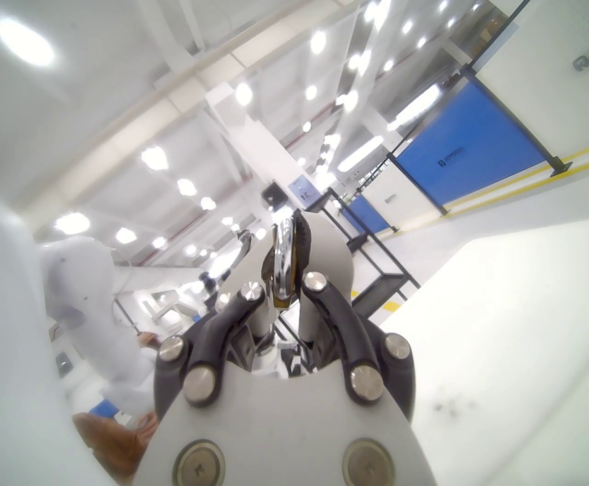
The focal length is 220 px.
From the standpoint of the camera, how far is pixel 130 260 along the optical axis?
4.343 metres

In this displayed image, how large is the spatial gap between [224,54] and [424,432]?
141.03 inches

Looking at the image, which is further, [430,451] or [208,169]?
[208,169]

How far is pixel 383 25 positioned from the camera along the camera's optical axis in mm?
3281

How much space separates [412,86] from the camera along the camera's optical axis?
5.278m

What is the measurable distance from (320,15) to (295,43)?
0.470m

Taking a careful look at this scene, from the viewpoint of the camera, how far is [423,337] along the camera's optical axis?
43.2 centimetres

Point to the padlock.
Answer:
[280, 267]

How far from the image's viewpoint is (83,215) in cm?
289.9

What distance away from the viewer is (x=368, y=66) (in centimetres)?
384.7

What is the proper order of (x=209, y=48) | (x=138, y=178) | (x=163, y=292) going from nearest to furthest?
(x=209, y=48)
(x=138, y=178)
(x=163, y=292)

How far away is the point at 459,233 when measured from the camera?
7.197 ft

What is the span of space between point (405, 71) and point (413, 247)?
14.044ft

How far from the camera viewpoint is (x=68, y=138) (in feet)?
7.556

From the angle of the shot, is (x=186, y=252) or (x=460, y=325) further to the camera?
(x=186, y=252)

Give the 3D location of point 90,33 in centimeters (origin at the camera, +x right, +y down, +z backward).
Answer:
(-181.5, -180.5, -179.1)

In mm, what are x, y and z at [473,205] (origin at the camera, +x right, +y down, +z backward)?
(2073, -298, -2391)

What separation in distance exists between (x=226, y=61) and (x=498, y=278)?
3.325 metres
